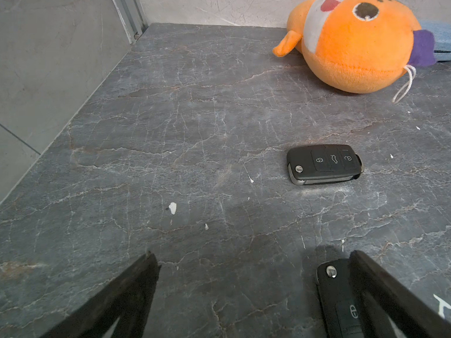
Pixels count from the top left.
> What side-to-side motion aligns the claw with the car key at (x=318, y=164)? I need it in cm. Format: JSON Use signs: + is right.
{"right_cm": 5.8}
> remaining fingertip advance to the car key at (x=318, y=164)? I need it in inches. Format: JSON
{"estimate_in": 3.5}
